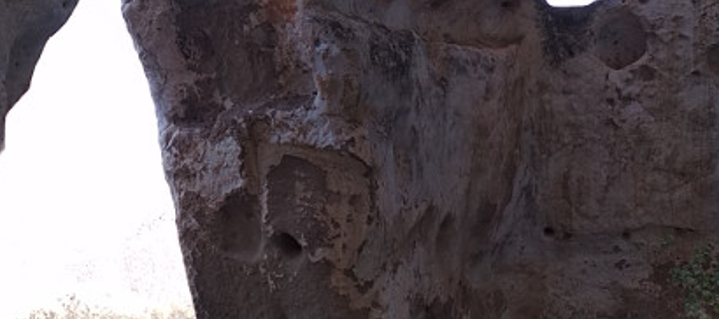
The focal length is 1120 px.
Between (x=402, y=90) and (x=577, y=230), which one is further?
(x=577, y=230)

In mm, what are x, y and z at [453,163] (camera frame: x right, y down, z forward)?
(329, 15, 3921)

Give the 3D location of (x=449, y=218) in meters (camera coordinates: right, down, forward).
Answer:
(0.32, 0.21, 3.98)

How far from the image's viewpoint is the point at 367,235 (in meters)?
3.32

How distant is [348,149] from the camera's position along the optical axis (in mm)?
3230

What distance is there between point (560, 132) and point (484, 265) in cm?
67

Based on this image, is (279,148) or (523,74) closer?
(279,148)

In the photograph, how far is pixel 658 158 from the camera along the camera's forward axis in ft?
14.9

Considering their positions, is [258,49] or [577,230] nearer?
[258,49]

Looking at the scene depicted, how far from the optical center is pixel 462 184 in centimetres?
402

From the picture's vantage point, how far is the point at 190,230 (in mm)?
3458

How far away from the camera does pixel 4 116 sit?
304cm

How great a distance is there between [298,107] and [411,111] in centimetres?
44

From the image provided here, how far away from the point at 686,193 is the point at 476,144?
1.03 metres

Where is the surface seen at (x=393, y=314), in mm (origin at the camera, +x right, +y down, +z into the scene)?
(109, 473, 3478)

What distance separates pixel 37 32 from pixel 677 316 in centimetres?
271

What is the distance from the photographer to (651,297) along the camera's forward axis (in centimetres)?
453

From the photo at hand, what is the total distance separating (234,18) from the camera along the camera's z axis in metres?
3.44

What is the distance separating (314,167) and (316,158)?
34 mm

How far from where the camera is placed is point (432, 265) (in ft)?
12.7

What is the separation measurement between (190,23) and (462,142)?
1057 mm
